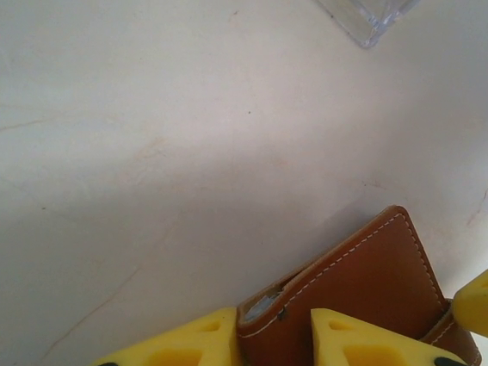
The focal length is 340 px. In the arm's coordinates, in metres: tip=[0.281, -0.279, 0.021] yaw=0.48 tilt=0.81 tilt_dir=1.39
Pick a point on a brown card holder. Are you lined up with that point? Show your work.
Brown card holder: at (368, 269)
Where the gripper would land if lowered straight down: (275, 325)
Offset right in the image ≈ 0.032 m
Offset up in the image ≈ 0.015 m
Image right, in the arm's axes = (cos(yaw), sin(yaw)) = (cos(0.48), sin(0.48)) = (0.887, 0.462)
Image up, in the arm's axes = (-sin(yaw), cos(yaw)) = (-0.462, 0.887)
Move = offset right · image right + offset up · image up = 0.032 · (0.887, 0.462) + 0.015 · (-0.462, 0.887) = (0.021, 0.028) m
Goal = tip + move = (0.281, -0.279) + (0.021, 0.028) = (0.302, -0.251) m
Distance to move = √(0.021² + 0.028²) = 0.035 m
Lined up (within 0.02 m)? 0.035 ≥ 0.02, so no
